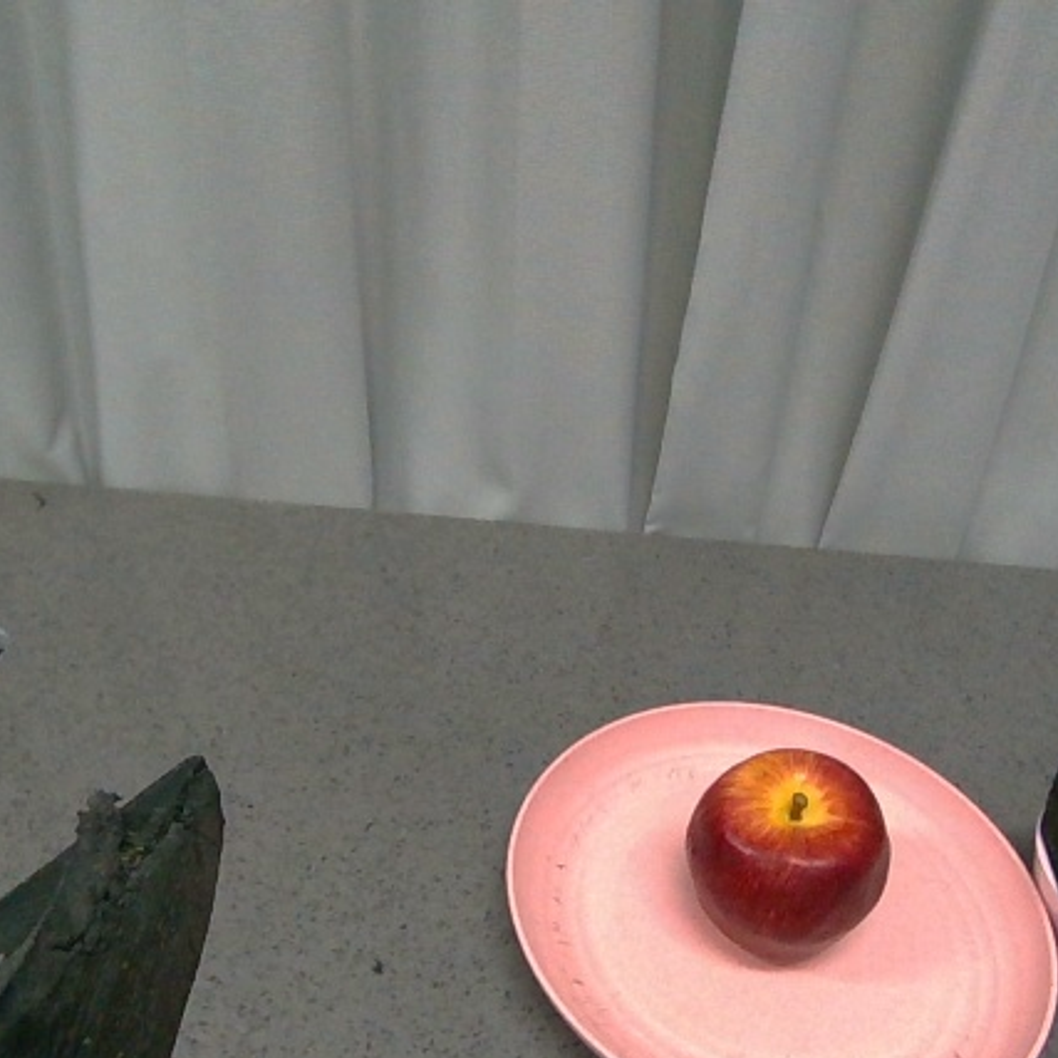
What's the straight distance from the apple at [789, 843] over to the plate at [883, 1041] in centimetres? 9.0 centimetres.
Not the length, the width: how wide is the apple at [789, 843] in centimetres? 8.2 centimetres.
